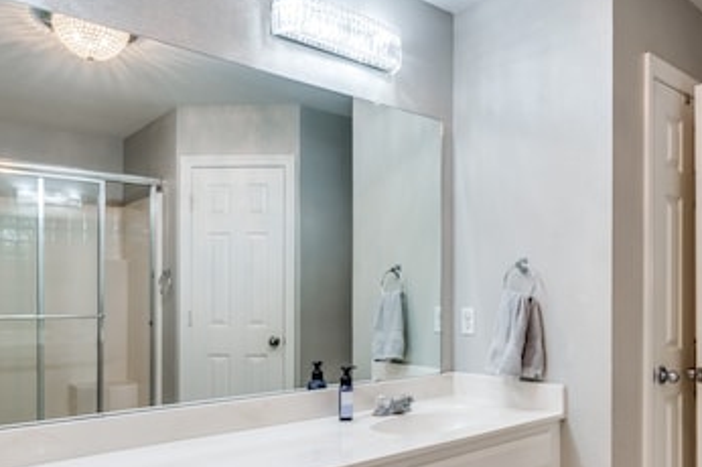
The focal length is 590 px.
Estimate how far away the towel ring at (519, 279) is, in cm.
223.4
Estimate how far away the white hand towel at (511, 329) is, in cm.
217.8
